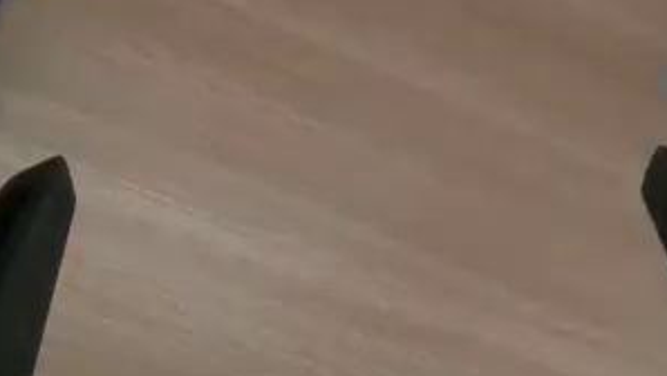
1. Which one's further back, the point at column 614, row 280 or the point at column 72, row 356?
The point at column 614, row 280.
2. Which one's further back, the point at column 117, row 309 or the point at column 352, row 146?
The point at column 352, row 146.
3. Which one's further back, the point at column 442, row 61 or the point at column 88, row 124?
The point at column 442, row 61.
4. dist the point at column 117, row 309 to the point at column 242, row 83?
0.138 meters.
5. How far off is the point at column 242, row 83 from whoever took this picture?
0.395 meters.
6. Estimate how far the point at column 88, row 124 lies from the point at column 72, row 356 in the physical scene.
0.114 meters.
7. Checking: how far is the point at column 614, row 280 from the point at column 352, row 146?
0.183 meters.
